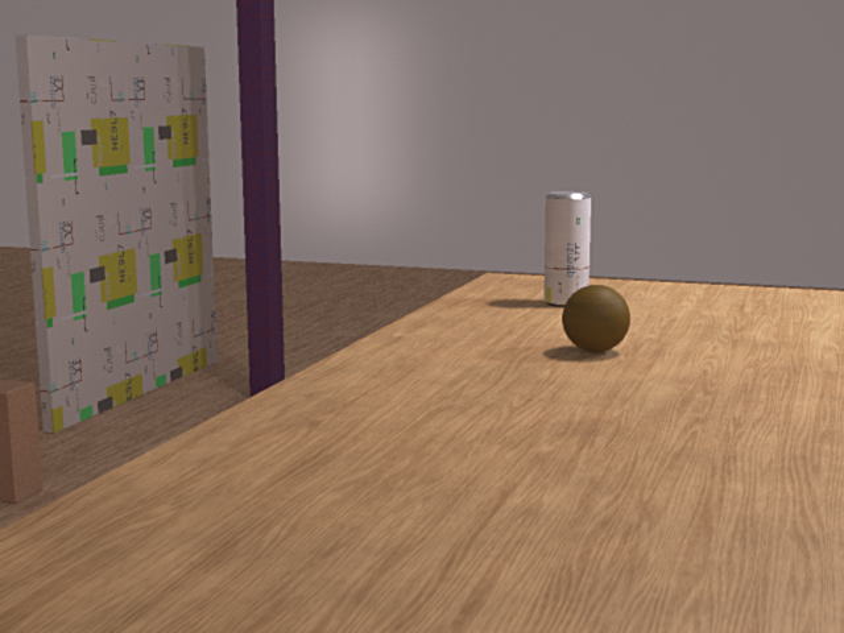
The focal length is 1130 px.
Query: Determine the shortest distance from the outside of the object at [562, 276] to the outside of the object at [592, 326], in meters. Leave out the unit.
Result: 0.20
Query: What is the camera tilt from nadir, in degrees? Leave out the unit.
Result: 79
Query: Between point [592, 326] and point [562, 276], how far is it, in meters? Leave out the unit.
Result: 0.26
